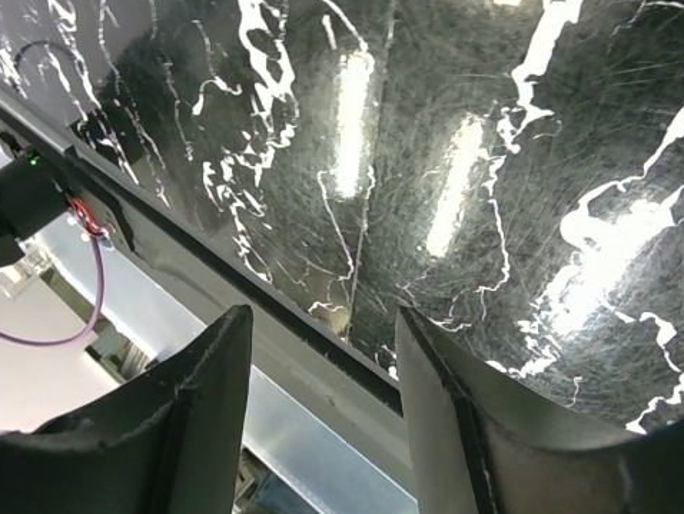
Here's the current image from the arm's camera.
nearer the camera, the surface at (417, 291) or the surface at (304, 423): the surface at (417, 291)
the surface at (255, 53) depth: 20.7 cm
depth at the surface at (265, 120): 23.3 cm
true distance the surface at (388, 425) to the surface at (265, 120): 23.1 cm
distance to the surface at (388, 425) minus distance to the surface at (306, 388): -6.0 cm
